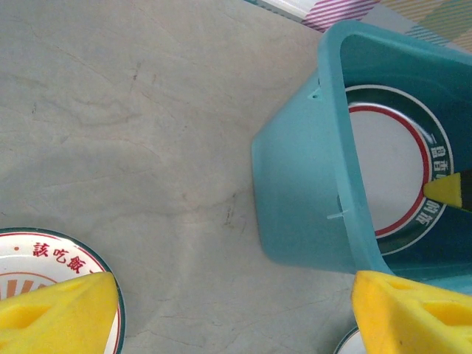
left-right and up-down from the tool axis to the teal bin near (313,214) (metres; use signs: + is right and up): 0.068, -0.062
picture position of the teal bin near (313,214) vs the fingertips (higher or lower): higher
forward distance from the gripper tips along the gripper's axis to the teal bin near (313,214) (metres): 0.137
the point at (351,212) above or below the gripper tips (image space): above
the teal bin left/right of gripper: right
